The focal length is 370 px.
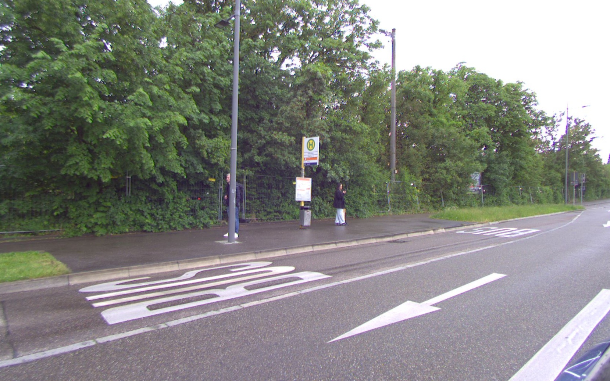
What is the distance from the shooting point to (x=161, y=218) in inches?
485

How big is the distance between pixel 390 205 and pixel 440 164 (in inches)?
280

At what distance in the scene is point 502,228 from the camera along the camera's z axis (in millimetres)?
16653

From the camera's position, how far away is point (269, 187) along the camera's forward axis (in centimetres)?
1914

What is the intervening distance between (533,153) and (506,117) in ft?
18.2

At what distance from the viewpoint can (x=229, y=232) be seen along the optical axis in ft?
32.8

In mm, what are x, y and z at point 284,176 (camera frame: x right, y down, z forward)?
(-946, -630, 16806)

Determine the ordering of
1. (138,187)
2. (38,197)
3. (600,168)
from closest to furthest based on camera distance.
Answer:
(38,197), (138,187), (600,168)

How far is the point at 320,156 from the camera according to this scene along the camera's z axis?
53.5 ft

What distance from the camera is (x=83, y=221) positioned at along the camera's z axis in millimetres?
10467

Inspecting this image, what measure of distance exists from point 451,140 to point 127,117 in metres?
24.4

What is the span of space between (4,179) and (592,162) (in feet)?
241

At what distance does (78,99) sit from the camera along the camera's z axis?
886 cm

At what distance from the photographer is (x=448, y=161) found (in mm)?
26700

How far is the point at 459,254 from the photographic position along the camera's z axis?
381 inches

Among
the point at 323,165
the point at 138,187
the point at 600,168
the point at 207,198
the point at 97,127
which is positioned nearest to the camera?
the point at 97,127

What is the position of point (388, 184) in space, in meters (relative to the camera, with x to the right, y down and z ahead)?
(4.97, -0.33, 22.35)

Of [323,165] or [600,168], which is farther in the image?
[600,168]

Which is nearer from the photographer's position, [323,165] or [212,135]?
[212,135]

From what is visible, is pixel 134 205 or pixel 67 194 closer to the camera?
pixel 67 194

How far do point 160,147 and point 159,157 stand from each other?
0.44 m

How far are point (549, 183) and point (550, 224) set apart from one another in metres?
34.8

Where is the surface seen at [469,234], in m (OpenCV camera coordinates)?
(6.09, 1.59, 13.99)
